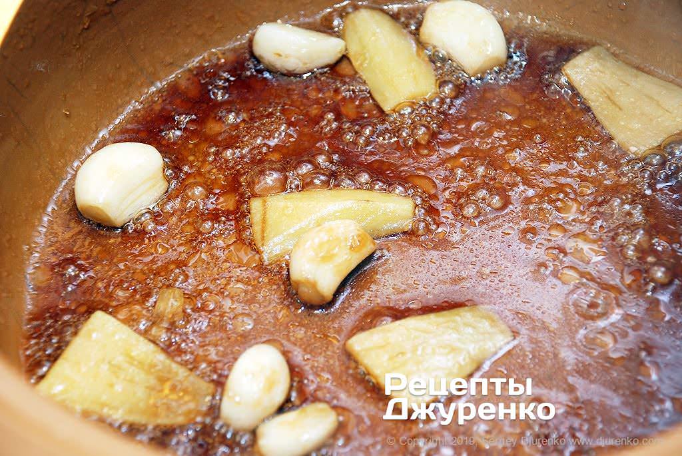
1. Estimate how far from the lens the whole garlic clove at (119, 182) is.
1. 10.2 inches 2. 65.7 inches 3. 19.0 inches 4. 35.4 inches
1. 10.2 inches
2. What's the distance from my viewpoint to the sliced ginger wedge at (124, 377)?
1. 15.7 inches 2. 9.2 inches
2. 9.2 inches
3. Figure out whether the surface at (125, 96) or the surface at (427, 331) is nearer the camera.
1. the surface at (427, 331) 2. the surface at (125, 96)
1. the surface at (427, 331)
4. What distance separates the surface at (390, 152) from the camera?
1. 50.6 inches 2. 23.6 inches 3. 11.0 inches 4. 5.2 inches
3. 11.0 inches
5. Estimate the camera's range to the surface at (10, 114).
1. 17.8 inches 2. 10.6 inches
2. 10.6 inches
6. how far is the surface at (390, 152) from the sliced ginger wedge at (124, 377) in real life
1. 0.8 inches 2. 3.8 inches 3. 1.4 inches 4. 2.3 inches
2. 3.8 inches
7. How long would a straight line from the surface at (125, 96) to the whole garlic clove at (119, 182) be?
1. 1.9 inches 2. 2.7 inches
1. 1.9 inches
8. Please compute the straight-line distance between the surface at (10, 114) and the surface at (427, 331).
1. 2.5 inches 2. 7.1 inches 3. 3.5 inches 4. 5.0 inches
4. 5.0 inches
